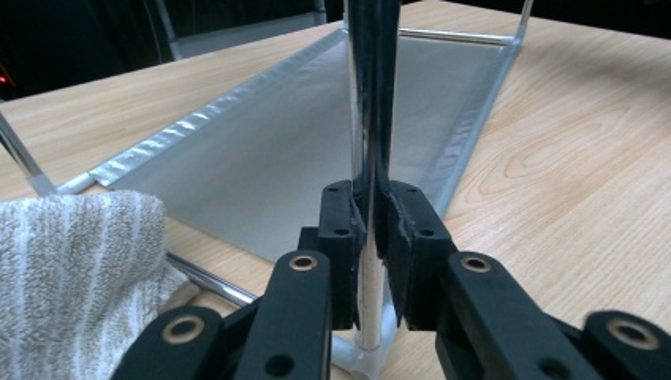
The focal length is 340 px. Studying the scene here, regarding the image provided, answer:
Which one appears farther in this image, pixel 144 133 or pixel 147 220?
pixel 144 133

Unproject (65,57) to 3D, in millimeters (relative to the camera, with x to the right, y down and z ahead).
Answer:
(-1089, -536, 1373)

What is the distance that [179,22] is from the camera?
5.092 feet

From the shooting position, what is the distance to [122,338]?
0.517 ft

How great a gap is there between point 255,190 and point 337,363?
0.14 metres

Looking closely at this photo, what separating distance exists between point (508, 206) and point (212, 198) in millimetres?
208

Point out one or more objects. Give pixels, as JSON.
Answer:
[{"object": "upright corner post", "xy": [367, 95]}]

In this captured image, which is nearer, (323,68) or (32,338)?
(32,338)

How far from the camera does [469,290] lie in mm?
63

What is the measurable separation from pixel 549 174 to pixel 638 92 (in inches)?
7.57

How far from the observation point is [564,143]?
28.2 cm

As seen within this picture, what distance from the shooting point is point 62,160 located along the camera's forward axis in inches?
12.11

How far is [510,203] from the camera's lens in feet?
0.76

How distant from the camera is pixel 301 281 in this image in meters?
0.07

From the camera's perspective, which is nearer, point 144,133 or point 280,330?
point 280,330

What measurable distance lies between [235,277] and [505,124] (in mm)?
264

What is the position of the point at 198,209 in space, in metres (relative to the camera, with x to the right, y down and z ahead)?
(-0.098, 0.014, 0.246)

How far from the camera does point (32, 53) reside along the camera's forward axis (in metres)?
1.39
